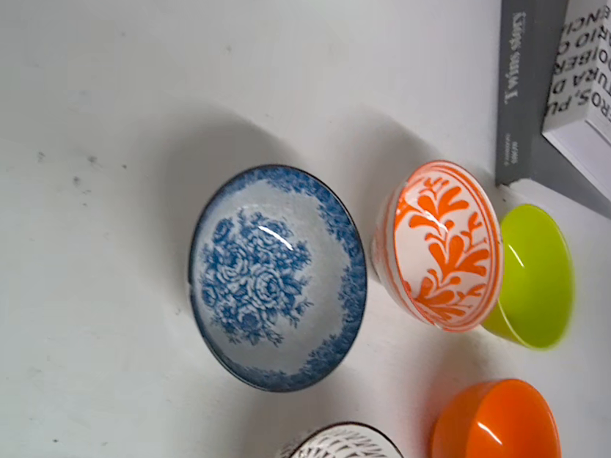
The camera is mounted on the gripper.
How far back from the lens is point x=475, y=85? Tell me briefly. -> Roughly 19.7 in from the viewpoint.
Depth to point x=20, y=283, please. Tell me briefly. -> Somewhere near 9.8 in.
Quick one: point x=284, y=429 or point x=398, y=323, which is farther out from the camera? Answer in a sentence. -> Point x=398, y=323 is further.
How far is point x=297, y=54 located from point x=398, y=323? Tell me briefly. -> ~8.4 in
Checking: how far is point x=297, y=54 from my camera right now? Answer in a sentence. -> I'd estimate 14.8 in.
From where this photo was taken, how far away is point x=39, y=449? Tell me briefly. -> Looks like 9.7 in.
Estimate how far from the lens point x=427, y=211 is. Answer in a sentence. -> I'd estimate 15.9 in.
